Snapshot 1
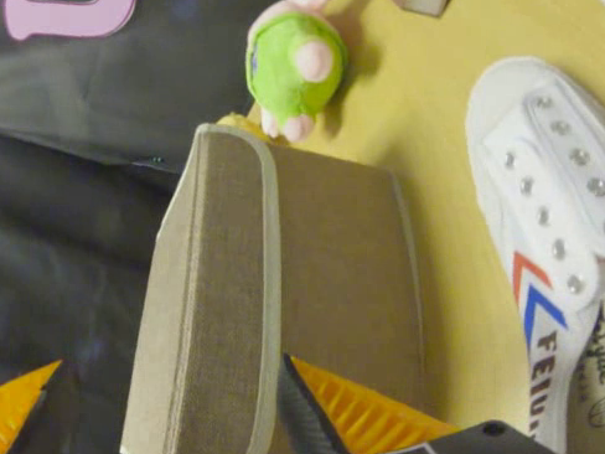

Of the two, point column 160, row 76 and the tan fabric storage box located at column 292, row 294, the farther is point column 160, row 76.
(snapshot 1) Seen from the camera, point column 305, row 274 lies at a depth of 0.245 metres.
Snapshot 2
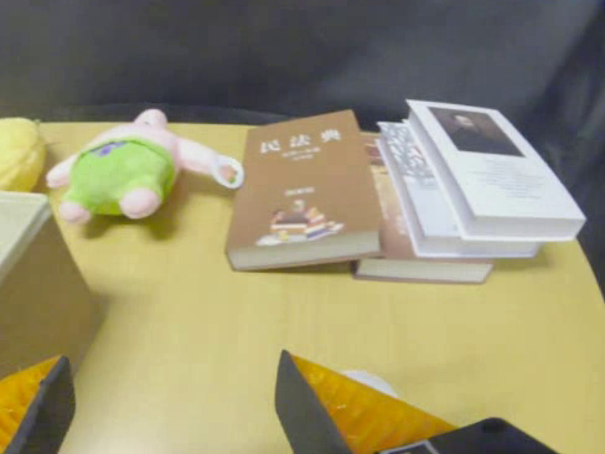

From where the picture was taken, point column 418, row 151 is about 0.541 metres away.
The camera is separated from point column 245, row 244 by 0.424 metres.
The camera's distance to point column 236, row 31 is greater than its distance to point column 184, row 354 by 0.304 metres.
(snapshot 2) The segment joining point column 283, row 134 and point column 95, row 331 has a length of 0.413 metres.
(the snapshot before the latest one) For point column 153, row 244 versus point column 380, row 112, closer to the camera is point column 380, row 112.
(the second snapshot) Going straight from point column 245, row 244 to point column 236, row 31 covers 0.503 metres.
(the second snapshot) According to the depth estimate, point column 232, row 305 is 0.415 metres from the camera.
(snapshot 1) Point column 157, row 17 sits 0.690 metres from the camera.
